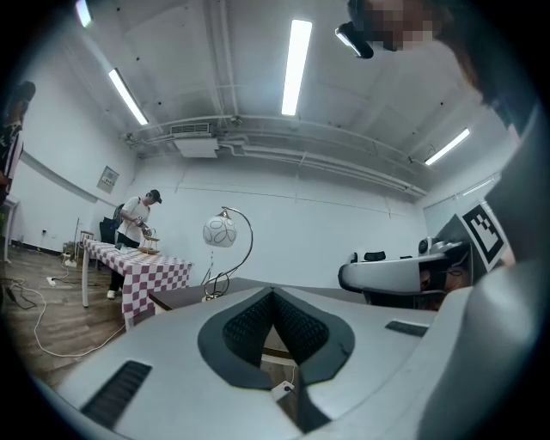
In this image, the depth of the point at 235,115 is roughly 160.9 centimeters.
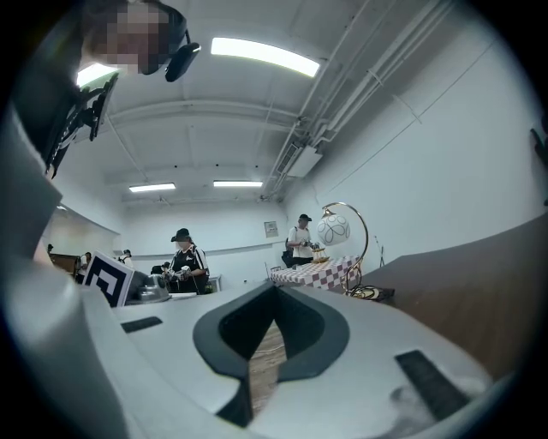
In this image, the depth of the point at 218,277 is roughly 287.7 centimeters.
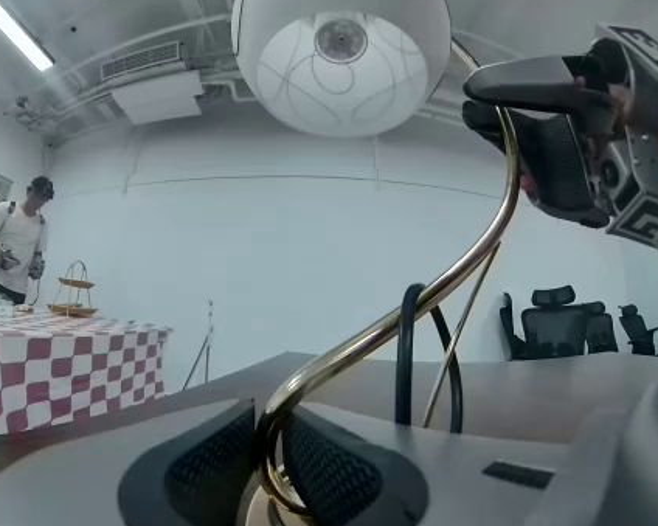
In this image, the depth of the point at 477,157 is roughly 240.4 centimeters.
